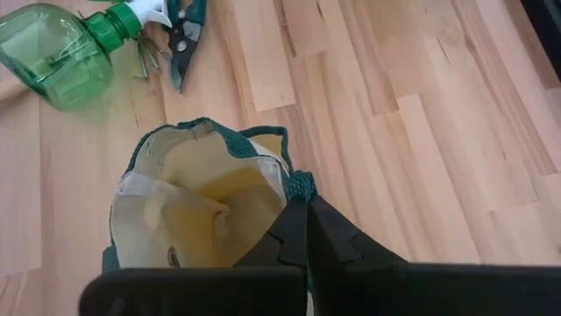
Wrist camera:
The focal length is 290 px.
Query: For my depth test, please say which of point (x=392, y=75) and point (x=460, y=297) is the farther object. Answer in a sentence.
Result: Checking point (x=392, y=75) against point (x=460, y=297), the farther from the camera turns out to be point (x=392, y=75).
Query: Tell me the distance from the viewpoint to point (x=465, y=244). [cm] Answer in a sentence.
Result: Point (x=465, y=244) appears at a camera distance of 24.7 centimetres.
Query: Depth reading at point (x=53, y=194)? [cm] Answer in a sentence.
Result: The photo places point (x=53, y=194) at a depth of 28.5 centimetres.
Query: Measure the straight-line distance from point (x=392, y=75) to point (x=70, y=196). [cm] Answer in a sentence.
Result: Between point (x=392, y=75) and point (x=70, y=196), the distance is 34.6 centimetres.
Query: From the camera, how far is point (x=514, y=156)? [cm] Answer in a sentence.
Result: As far as I can tell, point (x=514, y=156) is 26.0 centimetres from the camera.
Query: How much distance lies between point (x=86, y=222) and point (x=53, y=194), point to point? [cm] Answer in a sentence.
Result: A straight line from point (x=86, y=222) to point (x=53, y=194) would be 4.9 centimetres long.
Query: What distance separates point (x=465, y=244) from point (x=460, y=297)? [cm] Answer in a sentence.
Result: The segment joining point (x=465, y=244) and point (x=460, y=297) has a length of 26.0 centimetres.
